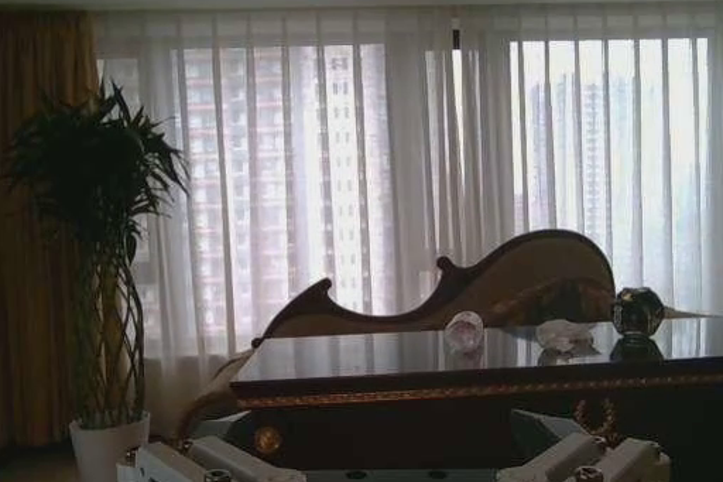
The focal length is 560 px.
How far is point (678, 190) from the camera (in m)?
3.184
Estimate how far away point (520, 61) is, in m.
3.104
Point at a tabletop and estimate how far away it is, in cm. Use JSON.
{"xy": [367, 355], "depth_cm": 105.2}
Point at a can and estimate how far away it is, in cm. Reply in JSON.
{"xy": [636, 311], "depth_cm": 109.1}
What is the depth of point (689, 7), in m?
3.114
